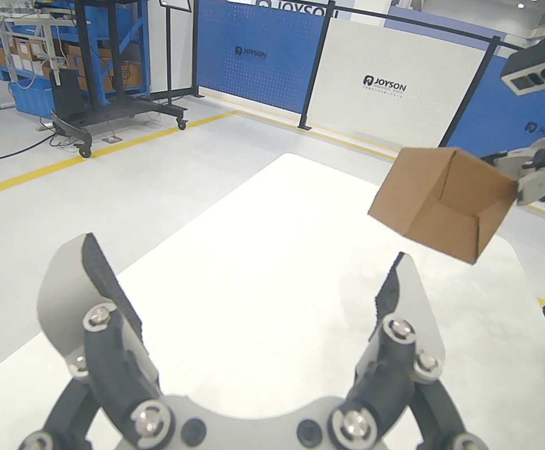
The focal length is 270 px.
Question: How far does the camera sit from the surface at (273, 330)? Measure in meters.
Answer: 0.311 meters

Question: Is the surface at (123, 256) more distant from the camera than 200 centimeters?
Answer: no

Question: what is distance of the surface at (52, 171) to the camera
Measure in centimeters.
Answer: 155.6 centimeters

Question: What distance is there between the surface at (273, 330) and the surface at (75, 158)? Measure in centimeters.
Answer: 203.8 centimeters

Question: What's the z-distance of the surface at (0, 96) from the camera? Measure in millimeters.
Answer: 2445 millimeters

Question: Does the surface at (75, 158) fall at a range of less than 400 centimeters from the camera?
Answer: yes

